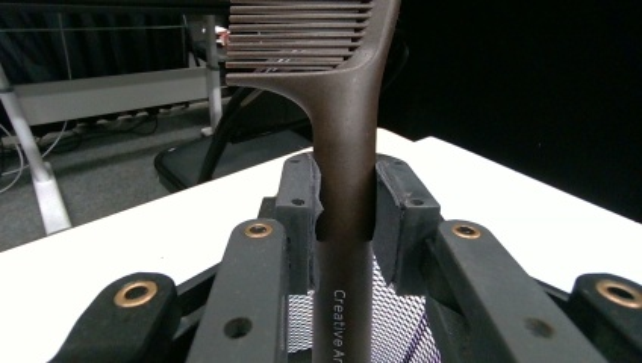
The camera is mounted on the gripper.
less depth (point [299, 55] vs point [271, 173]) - point [299, 55]
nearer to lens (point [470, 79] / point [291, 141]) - point [291, 141]
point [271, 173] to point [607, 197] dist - 0.91 m
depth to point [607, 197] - 0.83 m
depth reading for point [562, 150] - 0.89 m
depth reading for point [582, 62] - 0.81 m
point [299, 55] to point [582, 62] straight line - 1.01 m
